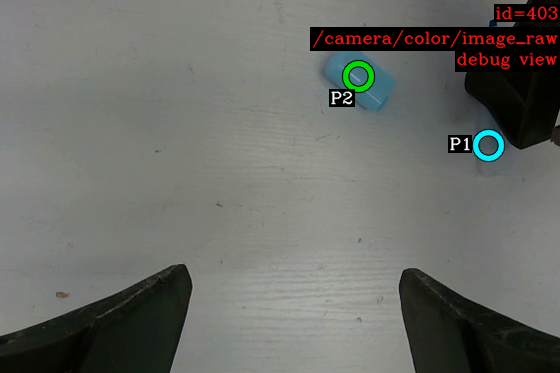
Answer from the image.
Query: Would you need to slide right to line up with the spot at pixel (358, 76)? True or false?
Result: true
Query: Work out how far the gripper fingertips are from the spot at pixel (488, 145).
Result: around 18.9 centimeters
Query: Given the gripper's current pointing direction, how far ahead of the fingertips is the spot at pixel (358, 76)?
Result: around 13.6 centimeters
